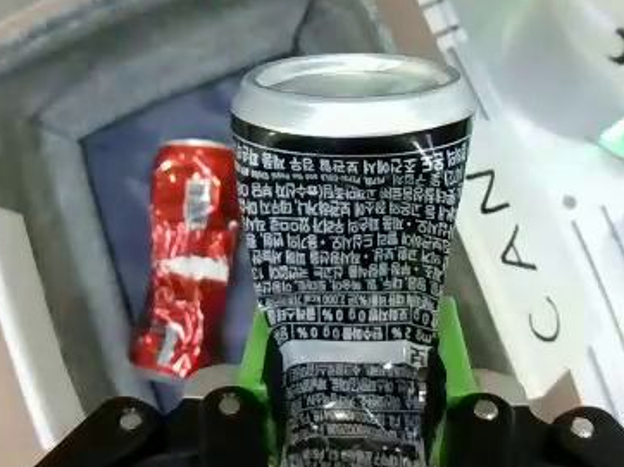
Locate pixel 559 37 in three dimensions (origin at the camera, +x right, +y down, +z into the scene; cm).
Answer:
(16.8, -13.1, 38.7)

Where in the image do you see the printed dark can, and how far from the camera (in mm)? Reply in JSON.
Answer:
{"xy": [352, 262], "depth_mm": 115}

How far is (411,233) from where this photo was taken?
11.2 centimetres

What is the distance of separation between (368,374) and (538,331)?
170 millimetres

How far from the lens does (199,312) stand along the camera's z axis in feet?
1.070

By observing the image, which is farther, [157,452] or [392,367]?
[392,367]

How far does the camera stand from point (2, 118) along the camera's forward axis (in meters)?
0.331

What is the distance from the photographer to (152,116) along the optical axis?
38.1cm

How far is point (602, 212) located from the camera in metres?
0.490

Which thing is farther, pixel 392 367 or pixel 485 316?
pixel 485 316

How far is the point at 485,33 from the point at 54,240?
1.217ft

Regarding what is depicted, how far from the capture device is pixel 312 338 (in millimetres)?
125

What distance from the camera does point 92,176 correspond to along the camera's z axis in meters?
0.382

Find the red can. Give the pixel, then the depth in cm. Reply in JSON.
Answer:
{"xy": [188, 252], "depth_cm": 33.1}

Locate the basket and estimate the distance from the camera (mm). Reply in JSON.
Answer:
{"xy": [18, 118], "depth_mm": 351}

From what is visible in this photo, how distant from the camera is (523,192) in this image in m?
0.306

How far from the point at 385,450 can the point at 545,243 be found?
20.0cm

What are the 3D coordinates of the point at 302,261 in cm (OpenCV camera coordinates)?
(-0.2, 0.5, 11.6)

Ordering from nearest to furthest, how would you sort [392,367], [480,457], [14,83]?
1. [480,457]
2. [392,367]
3. [14,83]

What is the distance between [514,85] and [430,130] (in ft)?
1.371
